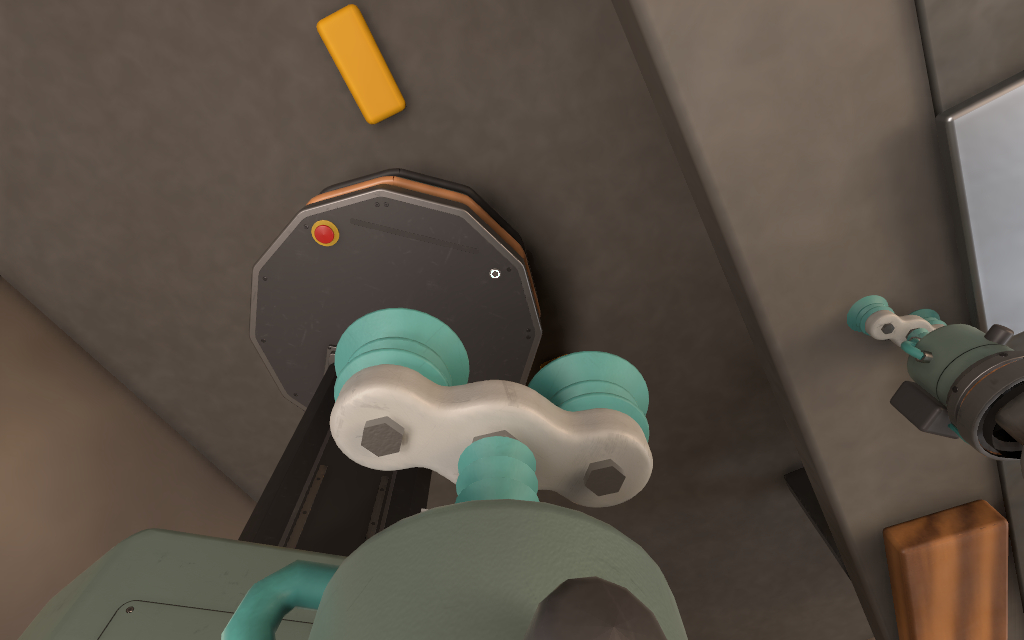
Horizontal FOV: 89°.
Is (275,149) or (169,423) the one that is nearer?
(275,149)

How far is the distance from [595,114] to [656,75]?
78.1 centimetres

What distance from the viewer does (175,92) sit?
1.03m

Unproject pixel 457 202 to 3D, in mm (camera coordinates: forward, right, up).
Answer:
(926, -97, 209)

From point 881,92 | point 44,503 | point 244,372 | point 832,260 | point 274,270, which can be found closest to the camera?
point 881,92

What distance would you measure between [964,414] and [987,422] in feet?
0.04

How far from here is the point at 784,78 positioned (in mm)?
337

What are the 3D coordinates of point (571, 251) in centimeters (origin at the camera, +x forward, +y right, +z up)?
(121.2, 13.8, 15.9)

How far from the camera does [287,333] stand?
1.00m

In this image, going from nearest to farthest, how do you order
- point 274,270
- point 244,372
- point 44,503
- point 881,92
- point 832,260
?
point 881,92, point 832,260, point 274,270, point 44,503, point 244,372

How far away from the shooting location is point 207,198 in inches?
44.49

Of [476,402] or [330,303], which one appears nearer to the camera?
[476,402]

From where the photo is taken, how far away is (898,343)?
403mm

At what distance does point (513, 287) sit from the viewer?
3.186ft

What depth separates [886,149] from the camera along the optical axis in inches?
14.16

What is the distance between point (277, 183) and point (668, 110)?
0.99 metres

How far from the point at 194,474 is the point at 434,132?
1.11 meters

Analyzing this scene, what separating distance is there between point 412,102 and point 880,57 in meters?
0.89

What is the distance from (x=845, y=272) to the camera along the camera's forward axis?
15.80 inches

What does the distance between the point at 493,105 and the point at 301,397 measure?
71.5 cm

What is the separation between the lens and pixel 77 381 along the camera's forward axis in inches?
48.74

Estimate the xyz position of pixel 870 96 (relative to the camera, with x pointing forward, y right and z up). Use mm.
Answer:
(344, 236, 147)

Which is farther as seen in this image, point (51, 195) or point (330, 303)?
point (51, 195)
